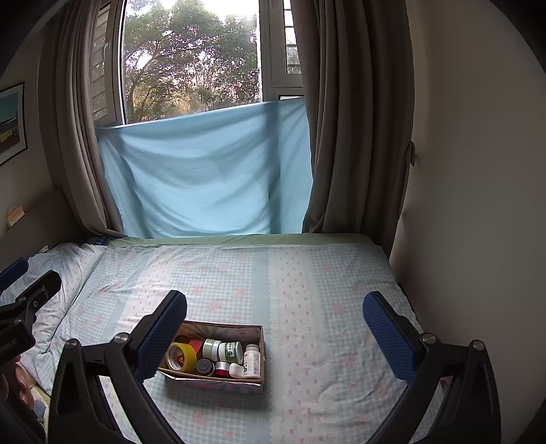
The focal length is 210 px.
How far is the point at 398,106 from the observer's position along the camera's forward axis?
0.657m

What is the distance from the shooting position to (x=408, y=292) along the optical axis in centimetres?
84.4

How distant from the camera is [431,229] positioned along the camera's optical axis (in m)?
0.693

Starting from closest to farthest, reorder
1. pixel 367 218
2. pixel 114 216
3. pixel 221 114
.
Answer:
pixel 221 114 < pixel 367 218 < pixel 114 216

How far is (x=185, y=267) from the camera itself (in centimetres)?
86.1

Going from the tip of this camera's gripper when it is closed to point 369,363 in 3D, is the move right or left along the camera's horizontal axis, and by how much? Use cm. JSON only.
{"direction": "right", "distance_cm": 28.3}

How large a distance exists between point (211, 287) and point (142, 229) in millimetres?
904

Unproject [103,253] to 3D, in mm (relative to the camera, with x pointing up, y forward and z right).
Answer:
(-117, 927, -1006)

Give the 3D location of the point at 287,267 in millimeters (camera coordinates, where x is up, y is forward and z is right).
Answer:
(-137, 850, 57)

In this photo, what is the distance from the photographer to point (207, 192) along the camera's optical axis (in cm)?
113.1

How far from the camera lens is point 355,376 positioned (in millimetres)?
465

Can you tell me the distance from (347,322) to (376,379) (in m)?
0.226

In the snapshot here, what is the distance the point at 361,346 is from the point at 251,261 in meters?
0.552

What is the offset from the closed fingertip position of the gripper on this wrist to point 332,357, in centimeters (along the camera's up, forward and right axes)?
(-33.2, 40.2, 17.3)

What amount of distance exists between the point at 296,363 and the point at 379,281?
460 mm

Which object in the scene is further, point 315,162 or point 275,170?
point 275,170

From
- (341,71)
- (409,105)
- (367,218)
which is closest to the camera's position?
(341,71)

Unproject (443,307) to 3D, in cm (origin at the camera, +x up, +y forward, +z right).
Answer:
(-28.5, 57.4, 65.8)

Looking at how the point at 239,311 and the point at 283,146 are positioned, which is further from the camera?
the point at 283,146

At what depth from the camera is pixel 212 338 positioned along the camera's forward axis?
22.84 inches

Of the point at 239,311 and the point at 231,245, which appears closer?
the point at 239,311

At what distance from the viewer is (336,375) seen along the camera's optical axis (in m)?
0.481

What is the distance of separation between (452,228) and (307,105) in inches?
29.79

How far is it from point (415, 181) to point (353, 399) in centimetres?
89.6

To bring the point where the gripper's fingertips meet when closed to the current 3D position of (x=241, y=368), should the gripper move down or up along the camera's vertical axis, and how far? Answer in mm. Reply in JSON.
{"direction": "down", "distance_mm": 335}

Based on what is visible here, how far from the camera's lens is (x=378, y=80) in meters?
0.608

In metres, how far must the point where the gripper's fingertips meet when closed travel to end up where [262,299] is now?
0.630
